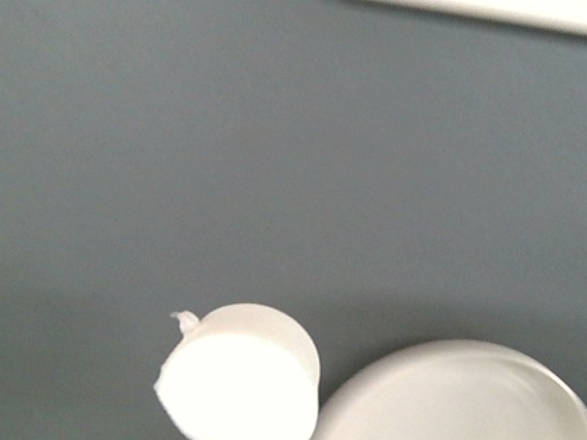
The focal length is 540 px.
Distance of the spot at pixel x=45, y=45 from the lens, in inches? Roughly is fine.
12
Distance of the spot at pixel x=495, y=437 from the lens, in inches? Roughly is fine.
14
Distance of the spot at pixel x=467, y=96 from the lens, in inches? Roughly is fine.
13
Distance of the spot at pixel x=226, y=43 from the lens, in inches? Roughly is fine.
12
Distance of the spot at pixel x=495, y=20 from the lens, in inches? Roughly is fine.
13
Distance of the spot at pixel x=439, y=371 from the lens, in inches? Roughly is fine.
13
